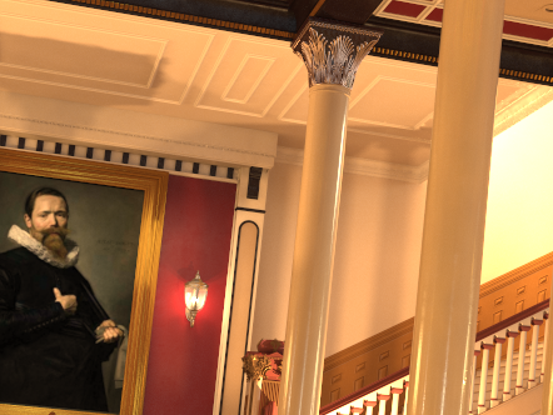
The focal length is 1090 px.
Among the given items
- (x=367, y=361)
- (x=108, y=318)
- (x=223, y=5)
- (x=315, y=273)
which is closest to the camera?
(x=315, y=273)

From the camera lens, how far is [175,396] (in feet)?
44.8

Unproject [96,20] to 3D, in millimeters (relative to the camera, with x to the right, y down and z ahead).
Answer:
(-1804, -1820, 11154)

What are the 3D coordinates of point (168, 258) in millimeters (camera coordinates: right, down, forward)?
(-1375, 657, 13995)

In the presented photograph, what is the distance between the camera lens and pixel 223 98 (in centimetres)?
1302

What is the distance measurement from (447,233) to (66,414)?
828 cm

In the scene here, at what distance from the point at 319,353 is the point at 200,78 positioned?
4460 millimetres

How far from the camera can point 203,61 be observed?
472 inches

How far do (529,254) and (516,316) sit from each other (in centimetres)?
452

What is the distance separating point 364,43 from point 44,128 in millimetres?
5352

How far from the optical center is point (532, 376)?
36.0 ft

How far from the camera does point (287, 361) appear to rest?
9140mm

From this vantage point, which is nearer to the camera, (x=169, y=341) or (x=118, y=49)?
(x=118, y=49)

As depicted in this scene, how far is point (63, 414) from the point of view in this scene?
13.2 metres

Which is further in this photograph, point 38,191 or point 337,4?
point 38,191

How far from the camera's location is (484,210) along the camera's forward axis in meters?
6.28

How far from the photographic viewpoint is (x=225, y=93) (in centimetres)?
1285

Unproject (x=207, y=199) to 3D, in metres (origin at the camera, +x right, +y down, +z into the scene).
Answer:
(-0.90, -0.09, 14.27)

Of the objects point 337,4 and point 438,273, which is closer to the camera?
point 438,273

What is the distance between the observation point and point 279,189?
14779 mm

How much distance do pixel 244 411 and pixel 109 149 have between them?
12.5 feet

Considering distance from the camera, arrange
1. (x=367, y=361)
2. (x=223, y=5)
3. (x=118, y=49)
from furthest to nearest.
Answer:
(x=367, y=361) → (x=118, y=49) → (x=223, y=5)

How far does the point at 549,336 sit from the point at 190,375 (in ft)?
26.2
